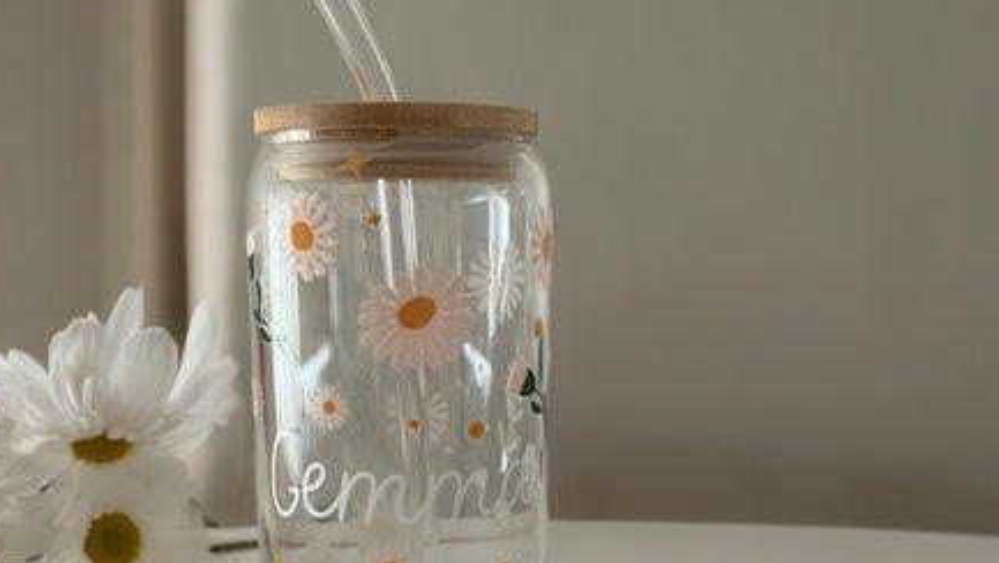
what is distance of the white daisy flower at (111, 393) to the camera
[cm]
47.8 centimeters
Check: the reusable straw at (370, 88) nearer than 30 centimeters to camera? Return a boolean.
false
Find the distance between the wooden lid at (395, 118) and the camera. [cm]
44.4 centimeters
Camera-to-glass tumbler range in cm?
46.6 centimeters
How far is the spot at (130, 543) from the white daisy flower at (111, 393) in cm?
3.5 centimeters
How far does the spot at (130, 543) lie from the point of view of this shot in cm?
48.7 centimeters
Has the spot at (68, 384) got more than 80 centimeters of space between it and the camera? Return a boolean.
false
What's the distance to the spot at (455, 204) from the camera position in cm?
46.4 centimeters
